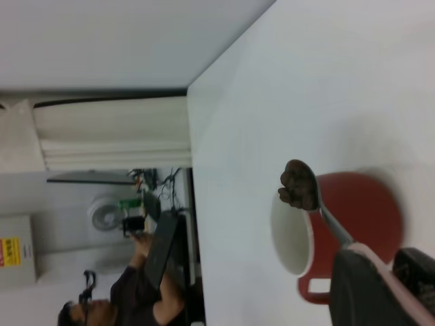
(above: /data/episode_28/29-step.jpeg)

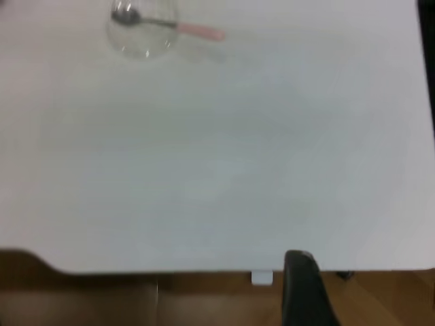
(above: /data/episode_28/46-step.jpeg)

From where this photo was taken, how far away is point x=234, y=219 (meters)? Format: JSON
{"answer_m": 0.44}

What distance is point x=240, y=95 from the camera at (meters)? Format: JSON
{"answer_m": 0.48}

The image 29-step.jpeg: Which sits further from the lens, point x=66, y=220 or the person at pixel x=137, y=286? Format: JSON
{"answer": "point x=66, y=220"}

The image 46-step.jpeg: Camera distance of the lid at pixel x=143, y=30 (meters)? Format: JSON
{"answer_m": 0.50}

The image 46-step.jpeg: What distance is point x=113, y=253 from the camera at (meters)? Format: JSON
{"answer_m": 0.43}

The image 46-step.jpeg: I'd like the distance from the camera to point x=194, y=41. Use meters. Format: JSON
{"answer_m": 0.50}

